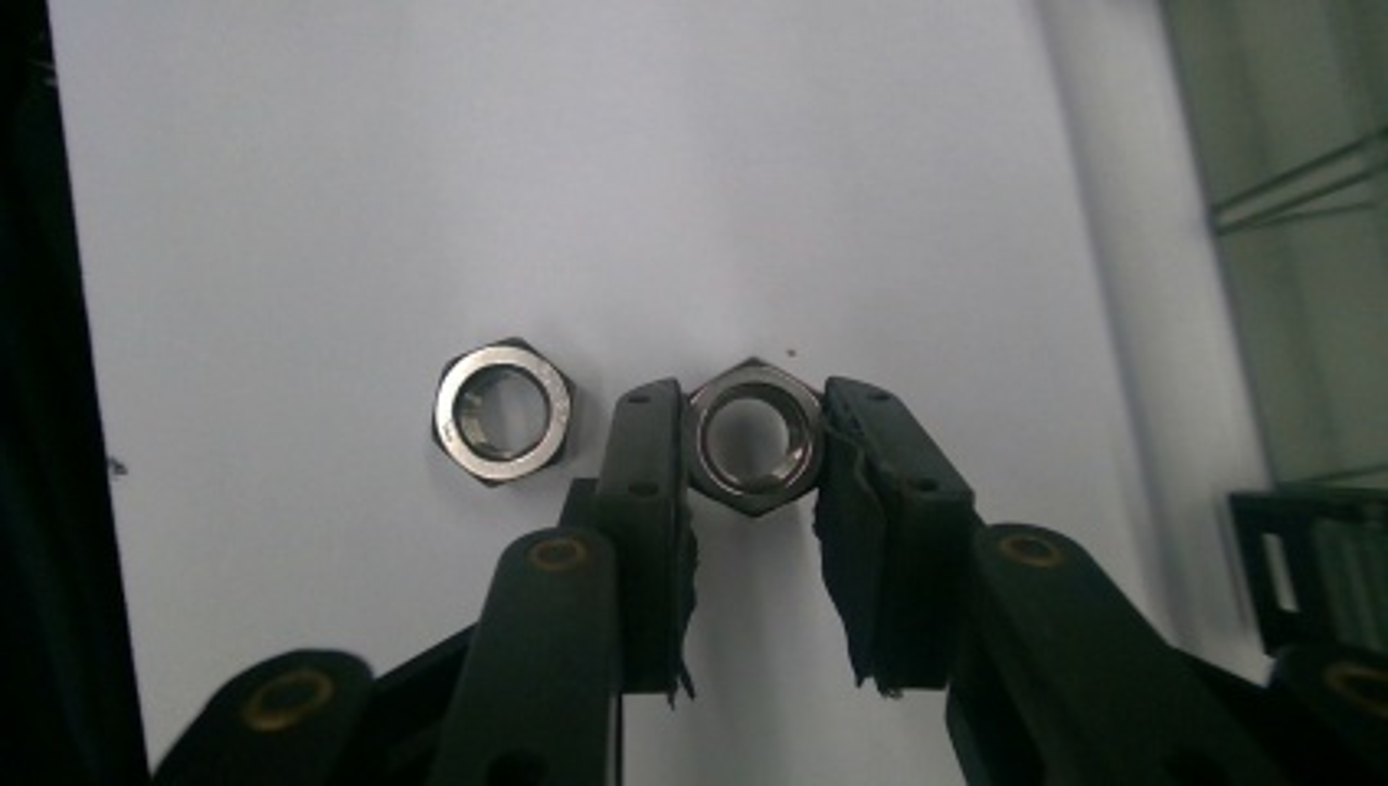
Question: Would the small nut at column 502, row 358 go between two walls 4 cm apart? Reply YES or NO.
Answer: YES

